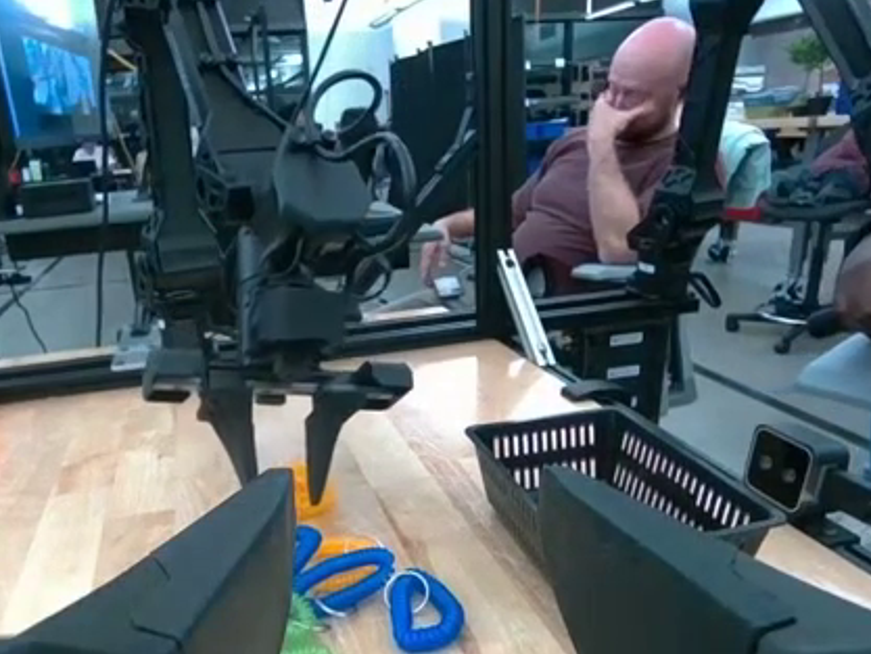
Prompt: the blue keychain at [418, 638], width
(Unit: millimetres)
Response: About 36 millimetres

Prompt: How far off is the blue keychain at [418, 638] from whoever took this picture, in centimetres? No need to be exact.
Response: About 33 centimetres

